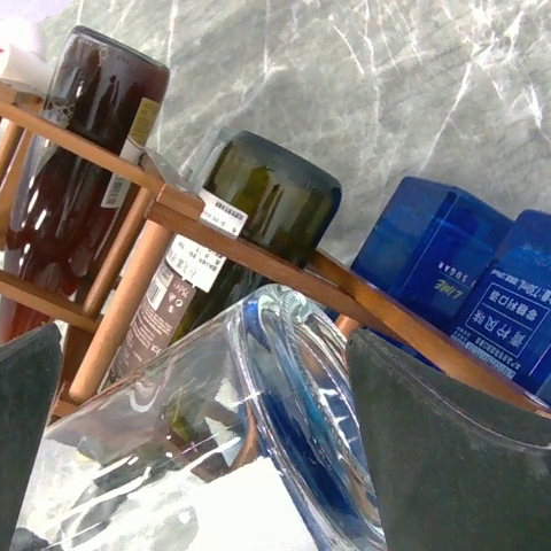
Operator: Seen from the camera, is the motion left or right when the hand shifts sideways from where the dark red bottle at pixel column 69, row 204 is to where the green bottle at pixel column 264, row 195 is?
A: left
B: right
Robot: B
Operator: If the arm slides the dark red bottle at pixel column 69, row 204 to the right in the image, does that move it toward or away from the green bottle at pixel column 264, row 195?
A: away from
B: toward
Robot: B
